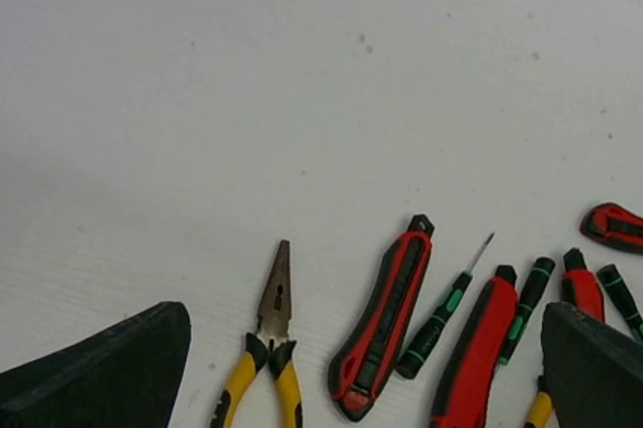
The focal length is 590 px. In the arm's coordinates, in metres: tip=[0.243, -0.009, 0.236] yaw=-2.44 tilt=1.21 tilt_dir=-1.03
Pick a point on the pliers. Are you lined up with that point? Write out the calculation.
Pliers: at (270, 347)
Where the gripper would land if lowered vertically: (225, 382)
Error right in the image ~ 0.027 m
Error up in the image ~ 0.023 m
Image right, in the arm's axes = (cos(yaw), sin(yaw)) = (cos(-2.44), sin(-2.44)) = (-0.764, -0.645)
Image up, in the arm's axes = (-sin(yaw), cos(yaw)) = (0.645, -0.764)
Move = error right * image right + error up * image up = 0.027 * (-0.764, -0.645) + 0.023 * (0.645, -0.764) = (-0.006, -0.035) m
Target = tip + move = (0.243, -0.009) + (-0.006, -0.035) = (0.237, -0.044) m
Distance to move = sqrt((-0.006)**2 + (-0.035)**2) = 0.036 m
Lined up (within 0.02 m)? 0.036 >= 0.02, so no
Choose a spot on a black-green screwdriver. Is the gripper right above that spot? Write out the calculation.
Black-green screwdriver: at (414, 357)
Where the gripper would land if lowered vertically: (225, 382)
Error right in the image ~ 0.130 m
Error up in the image ~ 0.020 m
Image right, in the arm's axes = (cos(yaw), sin(yaw)) = (cos(-2.44), sin(-2.44)) = (-0.764, -0.645)
Image up, in the arm's axes = (-sin(yaw), cos(yaw)) = (0.645, -0.764)
Move = error right * image right + error up * image up = 0.130 * (-0.764, -0.645) + 0.020 * (0.645, -0.764) = (-0.086, -0.099) m
Target = tip + move = (0.243, -0.009) + (-0.086, -0.099) = (0.157, -0.108) m
Distance to move = sqrt((-0.086)**2 + (-0.099)**2) = 0.131 m
Lined up (within 0.02 m)? 0.131 >= 0.02, so no
